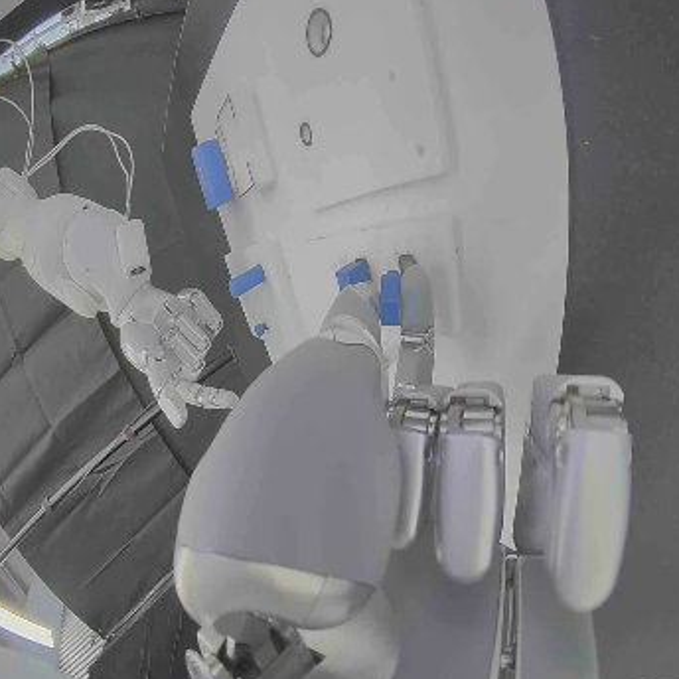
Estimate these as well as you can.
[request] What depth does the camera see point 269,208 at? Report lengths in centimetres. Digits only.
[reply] 24.0
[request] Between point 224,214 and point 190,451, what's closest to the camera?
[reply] point 224,214
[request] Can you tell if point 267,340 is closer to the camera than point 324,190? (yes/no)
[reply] No.
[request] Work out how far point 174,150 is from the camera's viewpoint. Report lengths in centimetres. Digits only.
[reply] 45.4
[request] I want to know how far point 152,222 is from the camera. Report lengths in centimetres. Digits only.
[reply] 83.5
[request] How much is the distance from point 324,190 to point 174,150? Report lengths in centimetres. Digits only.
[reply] 50.6
